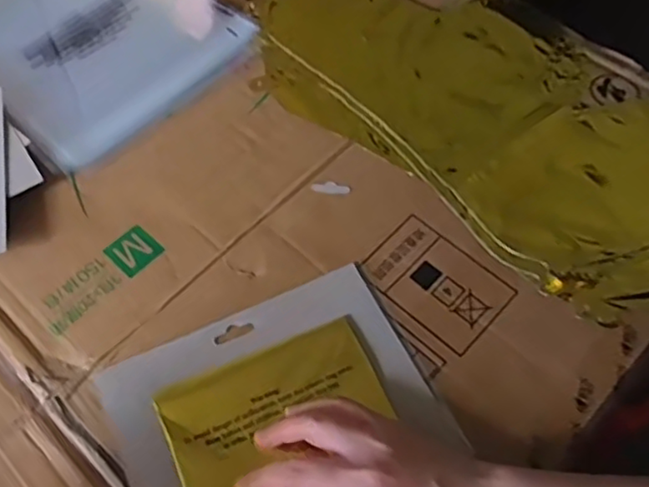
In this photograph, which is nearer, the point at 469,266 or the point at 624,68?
the point at 469,266

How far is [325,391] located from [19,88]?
14.10 inches

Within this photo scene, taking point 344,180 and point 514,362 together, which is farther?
point 344,180

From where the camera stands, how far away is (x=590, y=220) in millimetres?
514

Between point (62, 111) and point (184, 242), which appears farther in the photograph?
point (62, 111)

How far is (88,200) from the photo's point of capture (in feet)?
1.57

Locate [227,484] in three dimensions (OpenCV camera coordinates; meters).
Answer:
(-0.059, 0.144, 0.377)

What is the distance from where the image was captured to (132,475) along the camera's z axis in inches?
14.79

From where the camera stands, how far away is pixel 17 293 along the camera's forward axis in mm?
430

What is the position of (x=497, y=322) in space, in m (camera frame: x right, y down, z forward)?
(0.113, 0.053, 0.456)

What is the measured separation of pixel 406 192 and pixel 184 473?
259mm

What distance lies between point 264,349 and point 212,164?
0.520 feet

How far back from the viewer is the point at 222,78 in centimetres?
54.7

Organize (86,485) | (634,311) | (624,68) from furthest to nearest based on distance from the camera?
(624,68) > (634,311) > (86,485)

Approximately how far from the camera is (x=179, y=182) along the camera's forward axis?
486 mm

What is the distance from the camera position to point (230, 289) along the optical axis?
0.45 meters

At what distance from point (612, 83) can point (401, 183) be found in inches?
8.26

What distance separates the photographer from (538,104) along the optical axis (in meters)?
0.56

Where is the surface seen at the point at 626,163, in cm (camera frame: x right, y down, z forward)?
(22.3, -6.0, 53.0)

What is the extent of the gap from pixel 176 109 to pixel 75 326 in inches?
8.16

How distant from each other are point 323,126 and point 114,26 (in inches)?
8.56

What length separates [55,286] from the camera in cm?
43.7

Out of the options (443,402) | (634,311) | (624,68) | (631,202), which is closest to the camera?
(443,402)
